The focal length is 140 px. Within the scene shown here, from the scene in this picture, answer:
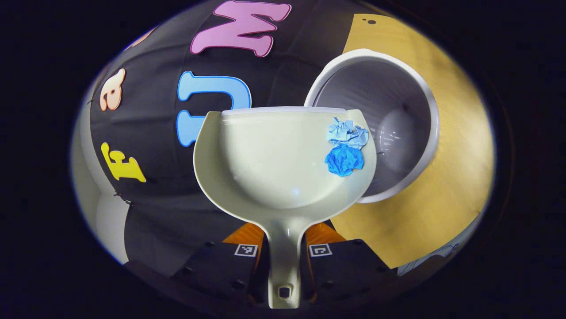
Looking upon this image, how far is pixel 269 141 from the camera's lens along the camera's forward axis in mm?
185

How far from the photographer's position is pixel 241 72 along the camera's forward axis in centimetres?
40.0

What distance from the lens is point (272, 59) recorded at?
1.297 feet

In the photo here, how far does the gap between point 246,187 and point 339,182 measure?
0.391 feet

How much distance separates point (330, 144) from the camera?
177 mm

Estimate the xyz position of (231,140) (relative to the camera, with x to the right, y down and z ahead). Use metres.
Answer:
(-0.073, -0.035, 0.189)

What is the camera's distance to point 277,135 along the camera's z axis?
18.6cm

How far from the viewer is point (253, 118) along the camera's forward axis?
187 mm

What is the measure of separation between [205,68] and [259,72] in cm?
20.4

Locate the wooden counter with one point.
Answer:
[460,177]

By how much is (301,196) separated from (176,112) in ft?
1.789

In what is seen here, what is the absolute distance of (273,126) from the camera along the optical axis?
187 millimetres

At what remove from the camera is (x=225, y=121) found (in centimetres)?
18.7

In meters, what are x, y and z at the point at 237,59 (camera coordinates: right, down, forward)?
(-0.160, -0.412, 0.353)

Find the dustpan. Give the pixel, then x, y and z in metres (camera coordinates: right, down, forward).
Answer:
[274, 164], at (-0.011, 0.003, 0.179)

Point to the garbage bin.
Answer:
(425,106)

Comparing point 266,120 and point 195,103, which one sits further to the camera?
point 195,103

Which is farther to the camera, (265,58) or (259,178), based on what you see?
(265,58)

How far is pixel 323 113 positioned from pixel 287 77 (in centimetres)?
41.3
